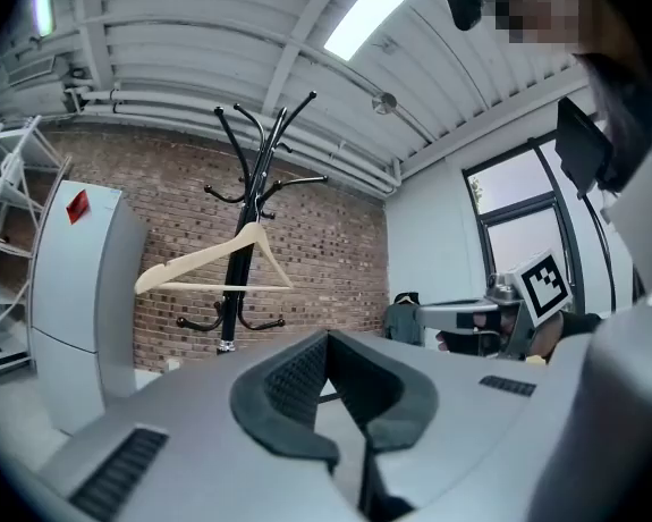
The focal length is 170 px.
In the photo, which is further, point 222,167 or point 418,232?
point 418,232

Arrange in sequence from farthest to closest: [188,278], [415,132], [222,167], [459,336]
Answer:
[415,132], [222,167], [188,278], [459,336]

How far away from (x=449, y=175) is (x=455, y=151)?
1.134 ft

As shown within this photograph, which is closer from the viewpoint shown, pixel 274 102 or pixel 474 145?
pixel 274 102

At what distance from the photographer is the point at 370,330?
1983mm

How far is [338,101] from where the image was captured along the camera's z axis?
4.324 feet

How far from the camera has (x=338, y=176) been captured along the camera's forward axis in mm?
1997

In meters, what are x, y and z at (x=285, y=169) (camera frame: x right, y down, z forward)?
(-0.452, -1.000, 1.702)

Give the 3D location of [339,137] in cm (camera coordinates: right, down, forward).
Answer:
(16.6, -151.7, 181.0)

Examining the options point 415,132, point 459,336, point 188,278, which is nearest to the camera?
point 459,336

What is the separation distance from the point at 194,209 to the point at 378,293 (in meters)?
2.176

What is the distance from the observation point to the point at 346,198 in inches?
82.85

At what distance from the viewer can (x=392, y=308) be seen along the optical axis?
6.325 feet

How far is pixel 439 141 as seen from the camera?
1597mm

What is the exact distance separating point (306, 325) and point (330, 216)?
1204 millimetres

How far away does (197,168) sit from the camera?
3.998 ft

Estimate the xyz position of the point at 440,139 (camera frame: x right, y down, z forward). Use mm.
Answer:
(1425, -1497, 1582)

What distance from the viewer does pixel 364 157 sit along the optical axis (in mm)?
2079

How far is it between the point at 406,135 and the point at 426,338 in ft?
7.818

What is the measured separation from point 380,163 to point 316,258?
172.0cm

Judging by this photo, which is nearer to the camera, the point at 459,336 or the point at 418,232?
the point at 459,336

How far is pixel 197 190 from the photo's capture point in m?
1.214

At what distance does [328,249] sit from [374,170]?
110.6 cm
